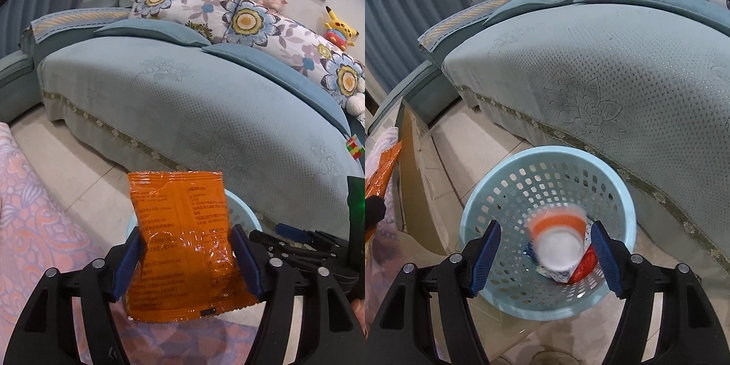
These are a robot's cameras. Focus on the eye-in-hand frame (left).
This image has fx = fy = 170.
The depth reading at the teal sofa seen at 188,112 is 34.4 cm.
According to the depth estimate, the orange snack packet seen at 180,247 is 10.2 cm from the camera.
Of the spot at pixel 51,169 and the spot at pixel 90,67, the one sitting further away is the spot at pixel 51,169.
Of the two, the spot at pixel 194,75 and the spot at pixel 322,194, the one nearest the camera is the spot at pixel 322,194.
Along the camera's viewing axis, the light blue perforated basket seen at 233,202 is 37.7 cm out.
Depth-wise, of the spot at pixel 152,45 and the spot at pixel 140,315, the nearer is the spot at pixel 140,315.
